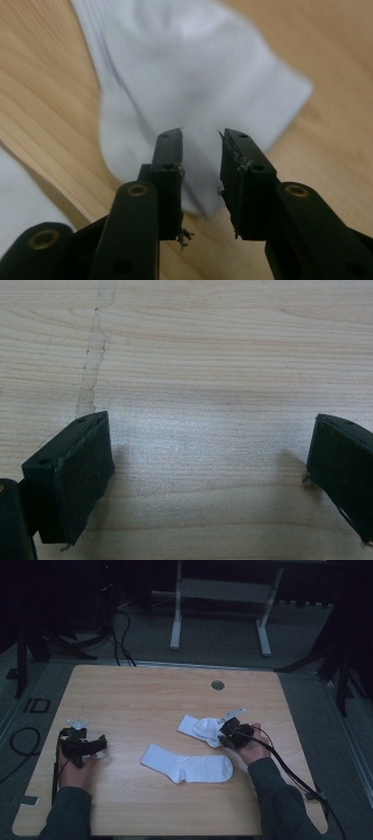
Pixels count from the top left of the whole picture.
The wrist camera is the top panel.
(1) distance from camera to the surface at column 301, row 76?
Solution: about 15.9 centimeters
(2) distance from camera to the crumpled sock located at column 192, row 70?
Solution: about 14.4 centimeters
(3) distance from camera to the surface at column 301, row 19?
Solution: about 16.9 centimeters
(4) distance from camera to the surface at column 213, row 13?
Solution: about 15.6 centimeters
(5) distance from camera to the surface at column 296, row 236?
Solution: about 5.8 centimeters
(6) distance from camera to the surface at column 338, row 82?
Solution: about 16.3 centimeters
